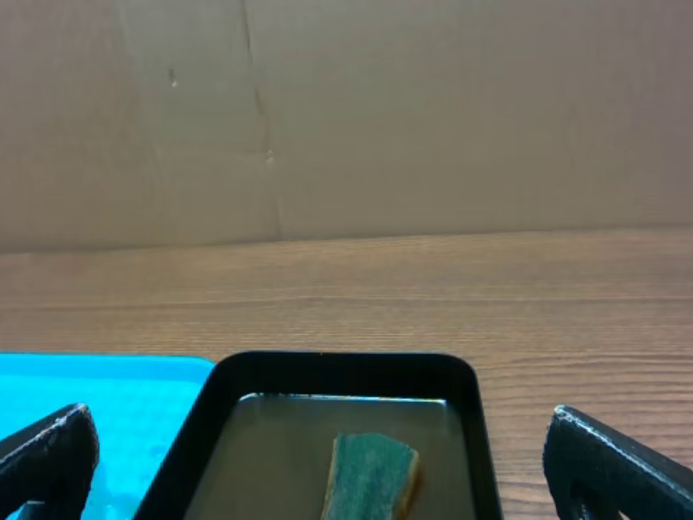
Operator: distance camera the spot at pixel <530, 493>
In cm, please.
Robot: 28.4 centimeters.
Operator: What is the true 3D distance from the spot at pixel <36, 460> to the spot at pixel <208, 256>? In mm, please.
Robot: 576 millimeters.
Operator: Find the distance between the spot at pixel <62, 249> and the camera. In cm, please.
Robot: 69.0 centimeters.
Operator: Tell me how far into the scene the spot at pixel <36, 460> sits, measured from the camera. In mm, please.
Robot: 74 millimeters.
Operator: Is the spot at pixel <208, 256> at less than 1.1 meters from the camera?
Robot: Yes.
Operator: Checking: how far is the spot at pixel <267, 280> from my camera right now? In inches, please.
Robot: 21.7 inches.
